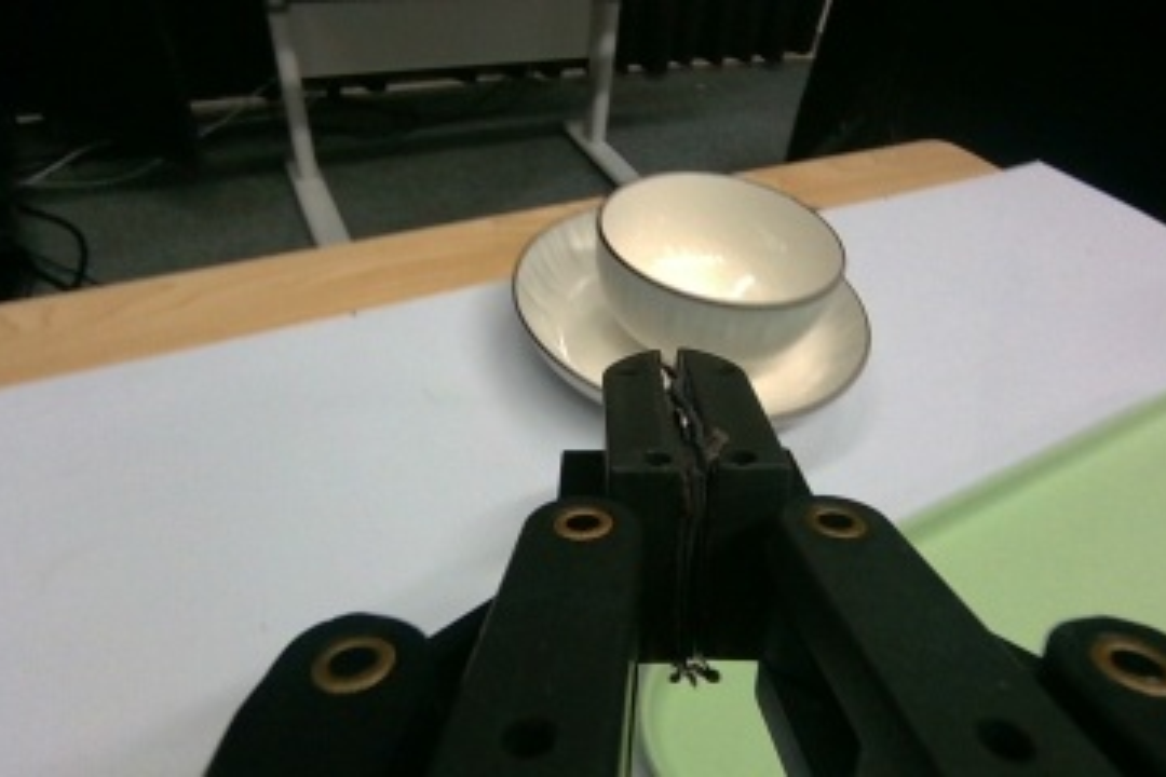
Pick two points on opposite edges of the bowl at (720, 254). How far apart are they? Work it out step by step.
Real size ≈ 11.1 cm
Edges: (597, 257), (839, 278)
Size in pixels = √((839 − 597)² + (278 − 257)²) = 243 px
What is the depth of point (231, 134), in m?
1.820
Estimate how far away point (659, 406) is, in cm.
9.7
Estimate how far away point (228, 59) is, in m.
1.806
